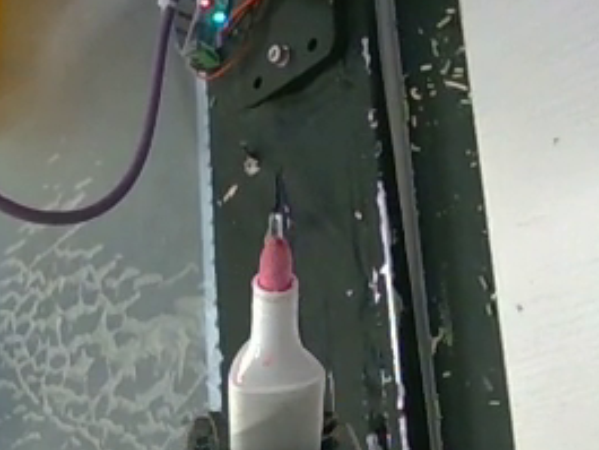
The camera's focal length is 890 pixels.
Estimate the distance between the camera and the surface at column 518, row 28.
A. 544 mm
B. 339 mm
B
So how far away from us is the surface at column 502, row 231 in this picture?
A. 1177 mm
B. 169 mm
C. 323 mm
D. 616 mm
C
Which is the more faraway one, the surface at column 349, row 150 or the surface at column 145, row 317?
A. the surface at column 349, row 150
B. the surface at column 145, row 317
B
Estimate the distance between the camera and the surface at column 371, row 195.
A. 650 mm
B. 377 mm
B
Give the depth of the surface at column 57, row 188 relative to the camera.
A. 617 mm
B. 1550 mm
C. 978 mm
A
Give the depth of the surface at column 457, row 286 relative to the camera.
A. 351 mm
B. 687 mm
A
